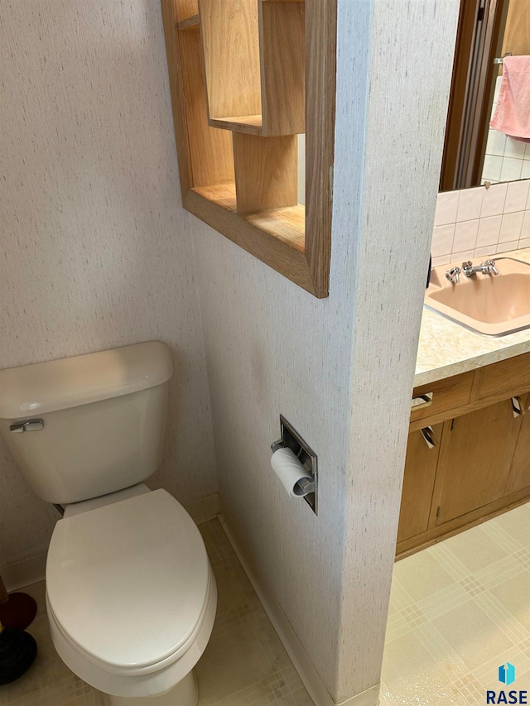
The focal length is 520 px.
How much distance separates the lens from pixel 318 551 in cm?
113

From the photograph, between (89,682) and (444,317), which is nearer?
(89,682)

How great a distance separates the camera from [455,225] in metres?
1.74

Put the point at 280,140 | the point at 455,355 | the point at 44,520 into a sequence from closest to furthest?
the point at 280,140, the point at 455,355, the point at 44,520

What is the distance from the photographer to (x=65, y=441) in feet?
4.53

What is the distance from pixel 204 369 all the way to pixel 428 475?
2.54 feet

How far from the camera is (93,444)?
4.67ft

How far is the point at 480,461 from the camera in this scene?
166 centimetres

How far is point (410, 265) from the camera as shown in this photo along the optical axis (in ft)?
2.58

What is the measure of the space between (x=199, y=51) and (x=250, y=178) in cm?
37

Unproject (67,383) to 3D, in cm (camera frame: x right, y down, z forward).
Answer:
(-52, 8, 136)

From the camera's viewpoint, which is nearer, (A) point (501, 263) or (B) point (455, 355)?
(B) point (455, 355)

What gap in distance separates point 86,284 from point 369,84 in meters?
1.01

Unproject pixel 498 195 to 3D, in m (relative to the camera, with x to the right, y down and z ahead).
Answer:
(0.80, -0.54, 1.77)

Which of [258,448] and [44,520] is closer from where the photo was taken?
[258,448]

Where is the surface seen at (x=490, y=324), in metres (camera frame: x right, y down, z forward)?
(0.62, -0.08, 1.42)

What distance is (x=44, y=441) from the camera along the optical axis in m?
1.36

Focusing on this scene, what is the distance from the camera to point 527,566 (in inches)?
67.5

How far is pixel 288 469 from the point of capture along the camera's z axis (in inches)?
40.6

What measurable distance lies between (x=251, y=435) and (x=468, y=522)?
0.94 m

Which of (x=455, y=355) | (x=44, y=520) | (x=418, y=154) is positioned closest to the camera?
(x=418, y=154)

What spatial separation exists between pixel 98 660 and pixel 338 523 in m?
0.58

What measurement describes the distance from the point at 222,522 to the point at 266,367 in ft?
3.25
